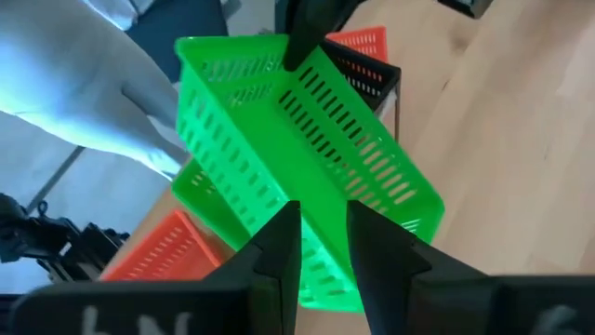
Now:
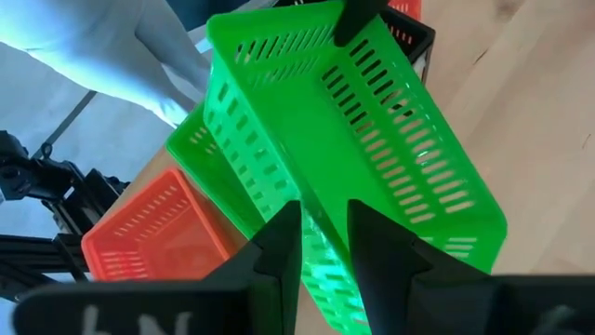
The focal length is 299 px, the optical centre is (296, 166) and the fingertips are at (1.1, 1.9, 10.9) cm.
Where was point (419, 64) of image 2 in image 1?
[391, 97]
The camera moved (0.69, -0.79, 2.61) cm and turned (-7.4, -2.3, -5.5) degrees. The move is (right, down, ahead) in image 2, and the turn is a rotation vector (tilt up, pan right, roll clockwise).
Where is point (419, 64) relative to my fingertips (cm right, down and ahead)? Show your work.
Same point in image 1: (391, 97)
Lens distortion: small
Corrected for the turn = (391, 97) rotated by (7.4, 2.3, 5.5) degrees = (417, 64)
Parallax in x = 417 - 419 = -2 px, too small to triangulate
Estimated depth ≈ 29.2 cm
Right of the camera = (x - centre x) × depth / focal length = (419 - 296) × 29.2 / 299 = 12.0 cm
Down from the camera = (y - centre y) × depth / focal length = (64 - 166) × 29.2 / 299 = -10.0 cm
From the fingertips = (right, down, depth) - fingertips = (12.0, -10.0, 29.2) - (1.1, 1.9, 10.9) = (10.9, -11.9, 18.3) cm
Between the fingers? no
